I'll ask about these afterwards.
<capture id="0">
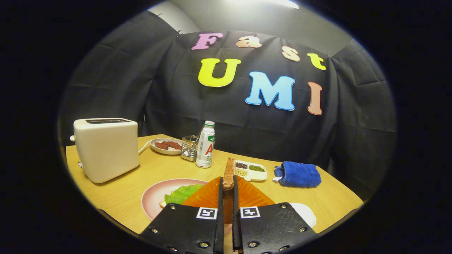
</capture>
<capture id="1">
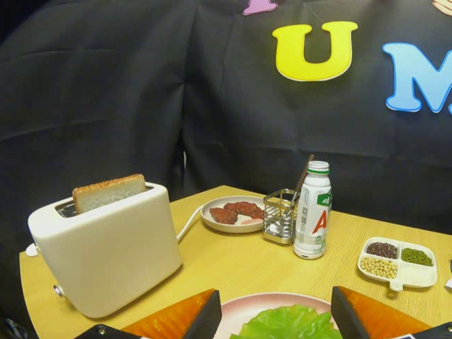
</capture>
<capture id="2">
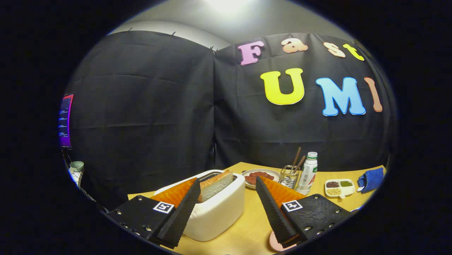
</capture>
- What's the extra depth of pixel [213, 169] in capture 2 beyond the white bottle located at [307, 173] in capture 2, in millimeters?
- 657 mm
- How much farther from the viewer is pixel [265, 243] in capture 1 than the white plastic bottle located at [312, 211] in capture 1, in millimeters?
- 92 mm
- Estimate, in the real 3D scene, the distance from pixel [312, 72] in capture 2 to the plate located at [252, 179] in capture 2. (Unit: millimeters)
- 823 mm
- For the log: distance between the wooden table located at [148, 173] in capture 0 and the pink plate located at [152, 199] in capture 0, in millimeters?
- 142 mm
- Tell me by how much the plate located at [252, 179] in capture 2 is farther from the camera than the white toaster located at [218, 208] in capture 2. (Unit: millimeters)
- 333 mm
